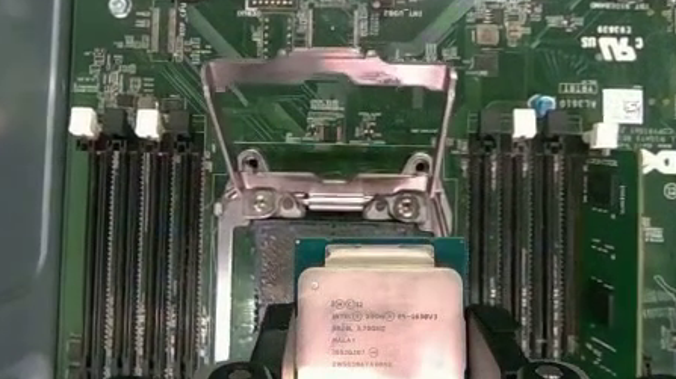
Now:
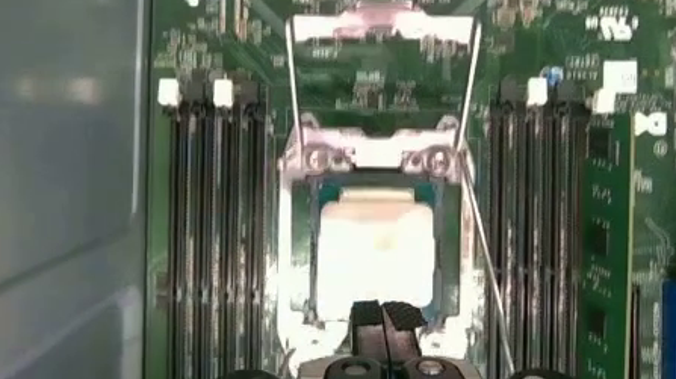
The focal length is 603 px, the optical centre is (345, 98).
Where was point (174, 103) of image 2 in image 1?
[90, 135]
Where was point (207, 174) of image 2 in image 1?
[132, 219]
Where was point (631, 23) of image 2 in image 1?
[634, 43]
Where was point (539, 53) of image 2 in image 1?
[527, 77]
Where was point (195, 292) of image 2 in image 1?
[115, 361]
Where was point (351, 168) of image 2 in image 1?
[303, 213]
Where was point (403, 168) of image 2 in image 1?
[365, 213]
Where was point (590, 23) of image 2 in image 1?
[587, 43]
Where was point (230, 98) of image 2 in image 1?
[158, 131]
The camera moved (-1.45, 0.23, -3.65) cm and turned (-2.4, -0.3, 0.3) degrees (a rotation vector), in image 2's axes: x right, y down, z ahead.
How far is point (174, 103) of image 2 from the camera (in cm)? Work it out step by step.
Same point in image 1: (90, 135)
Lens distortion: small
Without the rotation = (90, 135) rotated by (2.4, 0.3, -0.3) degrees = (94, 111)
Shift in x = 94 - 174 = -80 px
Pixels from centre = 94 - 345 = -251 px
Depth = (focal length × move right - pixels from centre × move ahead) / shift = (603 × (-1.45) - (-251) × (-3.65)) / (-80) = (-874.35 - 916.15) / (-80) = -1790.5 / (-80) = 22.4 cm
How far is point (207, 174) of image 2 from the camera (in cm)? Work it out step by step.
Same point in image 1: (132, 219)
Lens distortion: small
Without the rotation = (132, 219) rotated by (2.4, 0.3, -0.3) degrees = (138, 194)
Shift in x = 138 - 207 = -69 px
Pixels from centre = 138 - 345 = -207 px
Depth = (focal length × move right - pixels from centre × move ahead) / shift = (603 × (-1.45) - (-207) × (-3.65)) / (-69) = (-874.35 - 755.55) / (-69) = -1629.9 / (-69) = 23.6 cm
